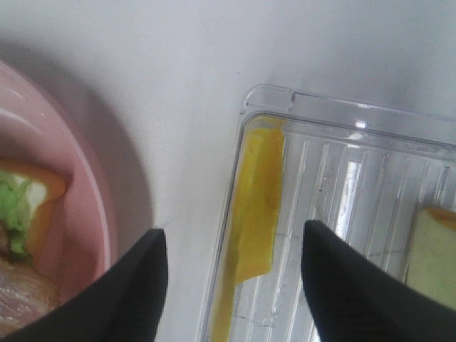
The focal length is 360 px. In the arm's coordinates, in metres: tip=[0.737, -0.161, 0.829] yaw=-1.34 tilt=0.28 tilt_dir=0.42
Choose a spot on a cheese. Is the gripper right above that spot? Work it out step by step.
Cheese: at (256, 206)
Going straight down, the gripper lands at: (230, 233)
Offset right in the picture ≈ 0.012 m
Offset up in the picture ≈ 0.002 m
Picture right, in the arm's axes = (cos(yaw), sin(yaw)) = (cos(-1.34), sin(-1.34)) = (0.229, -0.973)
Picture up, in the arm's axes = (-sin(yaw), cos(yaw)) = (0.973, 0.229)
Move = offset right * picture right + offset up * picture up = 0.012 * (0.229, -0.973) + 0.002 * (0.973, 0.229) = (0.005, -0.011) m
New position = tip + move = (0.737, -0.161) + (0.005, -0.011) = (0.742, -0.172) m
Length of the move = sqrt(0.005^2 + (-0.011)^2) = 0.012 m
Lined up (within 0.02 m)? 0.012 < 0.02, so yes
